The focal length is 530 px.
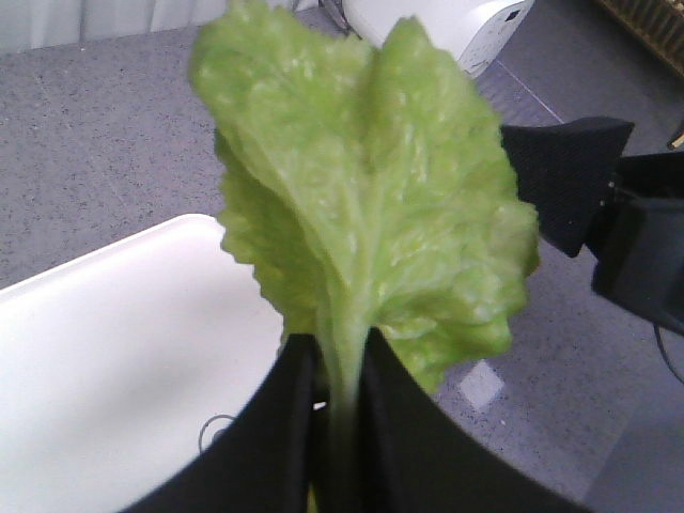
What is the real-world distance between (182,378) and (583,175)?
1.012 feet

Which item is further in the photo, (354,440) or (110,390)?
(110,390)

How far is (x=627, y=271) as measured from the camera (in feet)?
0.45

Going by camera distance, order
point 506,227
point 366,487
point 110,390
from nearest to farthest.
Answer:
point 366,487 < point 506,227 < point 110,390

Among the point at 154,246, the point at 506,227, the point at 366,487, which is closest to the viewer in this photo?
the point at 366,487

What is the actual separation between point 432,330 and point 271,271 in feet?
0.13

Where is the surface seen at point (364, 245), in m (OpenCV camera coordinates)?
(0.007, 0.002, 0.107)

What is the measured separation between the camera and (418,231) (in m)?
0.12

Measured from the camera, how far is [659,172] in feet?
0.69

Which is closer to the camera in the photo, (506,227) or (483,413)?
(506,227)

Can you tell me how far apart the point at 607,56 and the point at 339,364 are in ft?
3.90

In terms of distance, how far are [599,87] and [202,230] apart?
84.7cm

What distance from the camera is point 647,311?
0.430 ft

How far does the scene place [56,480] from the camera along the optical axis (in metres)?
0.33

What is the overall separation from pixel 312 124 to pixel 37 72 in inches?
19.56

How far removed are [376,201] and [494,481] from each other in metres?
0.06

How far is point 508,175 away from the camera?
5.18 inches

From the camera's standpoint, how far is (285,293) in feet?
0.39

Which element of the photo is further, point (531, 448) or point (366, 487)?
point (531, 448)

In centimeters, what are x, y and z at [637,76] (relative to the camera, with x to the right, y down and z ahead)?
(62.0, -31.8, 107.3)

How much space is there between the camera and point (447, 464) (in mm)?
68

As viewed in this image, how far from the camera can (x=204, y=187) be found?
50.5 cm

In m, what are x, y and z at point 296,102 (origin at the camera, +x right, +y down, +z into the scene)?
(-0.007, -0.029, 0.116)
